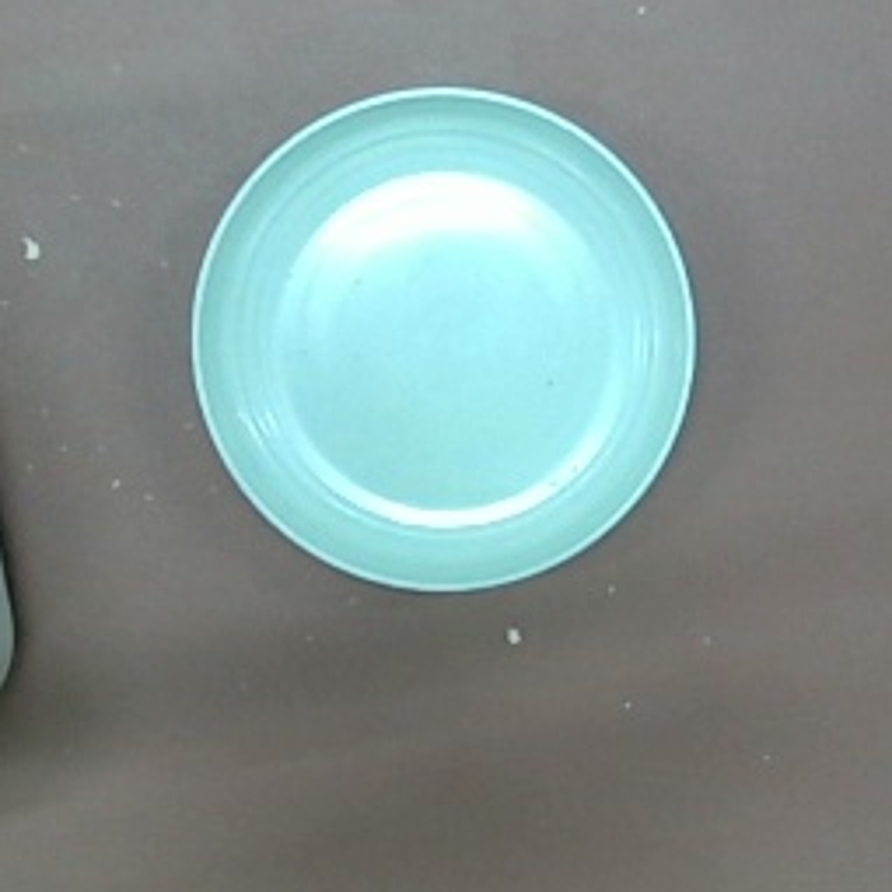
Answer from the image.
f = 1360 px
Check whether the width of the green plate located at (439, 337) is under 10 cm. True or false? false
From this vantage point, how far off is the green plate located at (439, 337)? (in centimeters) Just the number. 55.5
